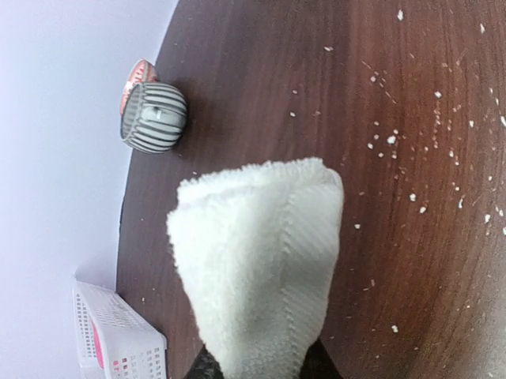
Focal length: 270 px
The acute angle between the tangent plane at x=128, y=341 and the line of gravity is 22°.
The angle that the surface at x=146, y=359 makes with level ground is 75°.
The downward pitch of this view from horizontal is 44°.
